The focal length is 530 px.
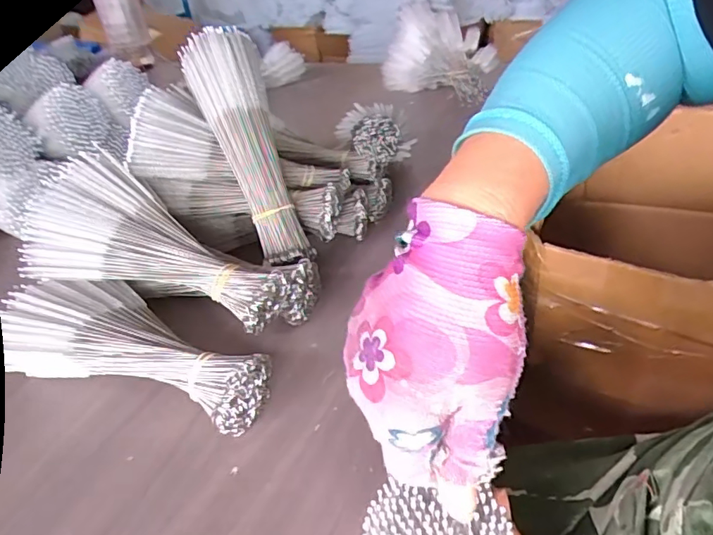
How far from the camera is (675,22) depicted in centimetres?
24.7

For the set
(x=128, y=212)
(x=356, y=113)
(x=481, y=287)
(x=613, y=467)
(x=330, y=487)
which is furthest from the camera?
(x=356, y=113)

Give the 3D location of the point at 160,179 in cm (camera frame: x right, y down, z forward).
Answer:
(-17.8, -8.0, 47.9)

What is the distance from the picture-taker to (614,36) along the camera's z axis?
24.9 centimetres

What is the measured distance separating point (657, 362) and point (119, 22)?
5.131ft

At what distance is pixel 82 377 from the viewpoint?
1.297 feet

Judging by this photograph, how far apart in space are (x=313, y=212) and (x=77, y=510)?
0.293 m

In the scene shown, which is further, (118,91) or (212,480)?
(118,91)

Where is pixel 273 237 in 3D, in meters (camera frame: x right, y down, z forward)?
(-0.076, -0.027, 0.480)

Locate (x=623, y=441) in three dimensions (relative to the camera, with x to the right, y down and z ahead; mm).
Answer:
(209, 137, 412)

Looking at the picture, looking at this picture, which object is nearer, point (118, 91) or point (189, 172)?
point (189, 172)

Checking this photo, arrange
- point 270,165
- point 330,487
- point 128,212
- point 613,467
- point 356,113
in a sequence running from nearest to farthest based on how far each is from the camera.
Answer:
point 330,487
point 613,467
point 128,212
point 270,165
point 356,113

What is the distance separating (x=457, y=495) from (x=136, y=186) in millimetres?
351

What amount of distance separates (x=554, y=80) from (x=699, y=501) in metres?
0.218

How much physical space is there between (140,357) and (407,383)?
0.238 m

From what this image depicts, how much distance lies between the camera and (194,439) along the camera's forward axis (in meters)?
0.352

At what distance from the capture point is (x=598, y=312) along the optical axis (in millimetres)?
496

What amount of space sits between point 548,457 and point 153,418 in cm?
29.1

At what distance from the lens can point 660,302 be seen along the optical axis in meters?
0.452

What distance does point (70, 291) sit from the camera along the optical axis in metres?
0.410

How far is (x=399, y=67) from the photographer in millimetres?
974

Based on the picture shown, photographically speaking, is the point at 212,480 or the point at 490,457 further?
the point at 212,480

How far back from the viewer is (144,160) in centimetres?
46.6
